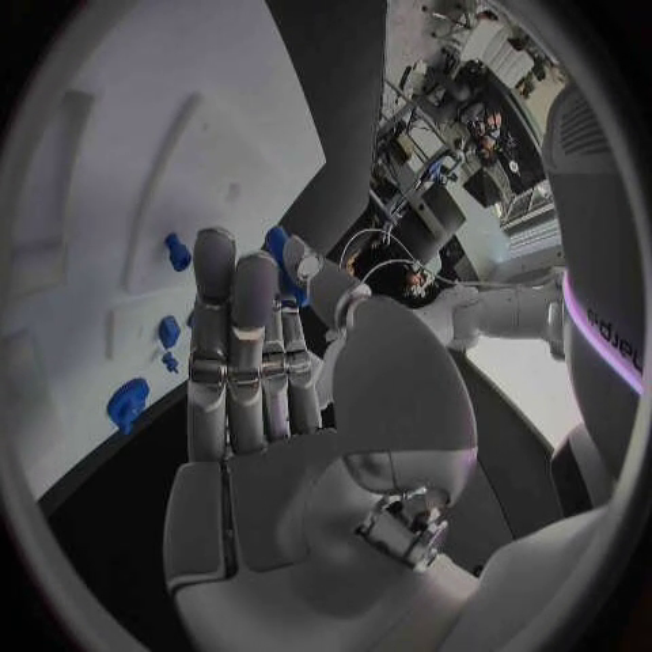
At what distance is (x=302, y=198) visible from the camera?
21.6 centimetres

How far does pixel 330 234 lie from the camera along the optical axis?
45.6 centimetres

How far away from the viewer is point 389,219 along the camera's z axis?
1.014 metres

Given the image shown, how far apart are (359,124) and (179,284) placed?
24.3 cm

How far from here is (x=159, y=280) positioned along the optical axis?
0.107m

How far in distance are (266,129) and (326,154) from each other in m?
0.103

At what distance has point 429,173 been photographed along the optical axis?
946 millimetres

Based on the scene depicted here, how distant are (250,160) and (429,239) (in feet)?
3.980

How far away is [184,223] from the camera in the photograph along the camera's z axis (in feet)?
0.313

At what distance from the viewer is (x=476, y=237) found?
2.136 m

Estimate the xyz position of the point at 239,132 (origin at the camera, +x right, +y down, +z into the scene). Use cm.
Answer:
(-5.0, -9.6, 8.2)

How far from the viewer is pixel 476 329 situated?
32.3 centimetres

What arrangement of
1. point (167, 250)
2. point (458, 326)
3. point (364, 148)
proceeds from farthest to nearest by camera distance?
1. point (458, 326)
2. point (364, 148)
3. point (167, 250)

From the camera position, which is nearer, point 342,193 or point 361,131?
point 361,131

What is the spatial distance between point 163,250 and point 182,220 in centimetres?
2.2

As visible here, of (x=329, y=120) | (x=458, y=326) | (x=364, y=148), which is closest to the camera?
(x=329, y=120)

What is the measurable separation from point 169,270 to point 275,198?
0.115m

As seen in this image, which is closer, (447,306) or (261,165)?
(261,165)

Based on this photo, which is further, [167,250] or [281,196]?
[281,196]

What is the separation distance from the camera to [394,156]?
1.043m

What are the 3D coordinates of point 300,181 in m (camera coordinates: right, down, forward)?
(-0.022, -0.129, 0.180)

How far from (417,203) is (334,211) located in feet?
3.115

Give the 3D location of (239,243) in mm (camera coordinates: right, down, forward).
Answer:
(-86, -69, 175)
